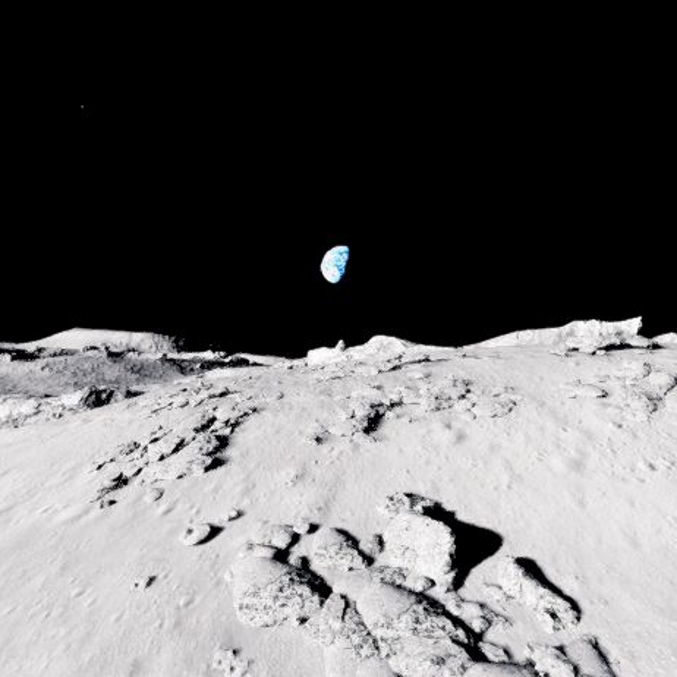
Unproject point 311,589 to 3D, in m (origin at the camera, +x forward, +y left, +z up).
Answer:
(12.37, 0.64, -6.55)

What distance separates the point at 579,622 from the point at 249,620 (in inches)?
313

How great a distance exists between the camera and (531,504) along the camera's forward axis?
48.8 ft

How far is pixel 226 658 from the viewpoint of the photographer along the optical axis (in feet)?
36.7

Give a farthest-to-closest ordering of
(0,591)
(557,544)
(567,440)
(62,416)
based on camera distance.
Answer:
1. (62,416)
2. (567,440)
3. (0,591)
4. (557,544)

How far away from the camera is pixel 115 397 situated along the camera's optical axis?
1526 inches

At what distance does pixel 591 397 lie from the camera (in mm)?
20712

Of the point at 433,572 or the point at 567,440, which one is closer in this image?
the point at 433,572

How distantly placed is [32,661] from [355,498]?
935cm

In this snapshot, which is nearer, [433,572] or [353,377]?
[433,572]

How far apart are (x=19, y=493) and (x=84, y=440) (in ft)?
20.3

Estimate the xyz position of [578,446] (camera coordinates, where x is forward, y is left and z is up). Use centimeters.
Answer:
(1743, -927, -420)

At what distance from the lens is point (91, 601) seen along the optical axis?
1382cm

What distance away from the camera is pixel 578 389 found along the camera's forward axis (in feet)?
68.9

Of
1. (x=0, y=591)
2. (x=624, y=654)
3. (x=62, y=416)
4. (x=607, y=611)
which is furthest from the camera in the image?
(x=62, y=416)

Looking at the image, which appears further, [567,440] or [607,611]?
[567,440]

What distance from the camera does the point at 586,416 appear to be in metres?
19.3

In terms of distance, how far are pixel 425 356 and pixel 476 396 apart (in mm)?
8009

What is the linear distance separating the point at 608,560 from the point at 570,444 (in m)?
5.80

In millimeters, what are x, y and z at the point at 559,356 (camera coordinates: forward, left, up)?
(26426, -12946, -1158)

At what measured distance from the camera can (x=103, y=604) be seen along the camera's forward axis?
13.6 metres

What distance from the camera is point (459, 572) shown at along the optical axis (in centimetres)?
1246

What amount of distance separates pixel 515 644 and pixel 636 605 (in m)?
3.26
